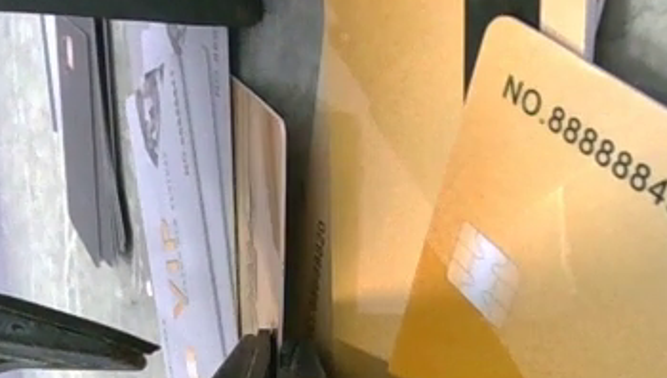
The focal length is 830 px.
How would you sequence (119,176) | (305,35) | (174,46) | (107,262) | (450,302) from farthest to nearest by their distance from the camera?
(107,262) → (119,176) → (174,46) → (305,35) → (450,302)

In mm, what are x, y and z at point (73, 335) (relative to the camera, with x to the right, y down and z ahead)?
(-41, 23, 127)

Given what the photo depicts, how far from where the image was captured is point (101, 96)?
10.78 inches

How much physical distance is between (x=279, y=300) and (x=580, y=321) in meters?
0.08

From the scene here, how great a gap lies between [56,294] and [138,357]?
0.36 meters

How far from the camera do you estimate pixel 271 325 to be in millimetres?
157

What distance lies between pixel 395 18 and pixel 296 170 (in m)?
0.05

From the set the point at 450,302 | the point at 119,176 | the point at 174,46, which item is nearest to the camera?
the point at 450,302

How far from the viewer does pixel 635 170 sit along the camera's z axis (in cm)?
7.6

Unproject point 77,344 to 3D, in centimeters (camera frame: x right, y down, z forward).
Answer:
(-4.0, 2.4, 12.7)

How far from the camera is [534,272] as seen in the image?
0.289 feet

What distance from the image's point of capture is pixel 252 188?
162 mm

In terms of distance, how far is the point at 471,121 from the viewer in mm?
95

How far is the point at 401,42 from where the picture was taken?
110 millimetres

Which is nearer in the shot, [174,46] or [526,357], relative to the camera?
[526,357]

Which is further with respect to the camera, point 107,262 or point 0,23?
point 0,23

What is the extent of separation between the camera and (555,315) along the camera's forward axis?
0.281 ft

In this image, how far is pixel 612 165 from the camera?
3.08 inches

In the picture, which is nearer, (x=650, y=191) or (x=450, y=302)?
(x=650, y=191)

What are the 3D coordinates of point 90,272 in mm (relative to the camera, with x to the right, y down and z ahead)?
(-106, 36, 355)

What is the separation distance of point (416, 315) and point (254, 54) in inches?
2.93

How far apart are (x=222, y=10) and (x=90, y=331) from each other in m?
0.07

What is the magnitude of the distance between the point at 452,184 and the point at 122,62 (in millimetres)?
181
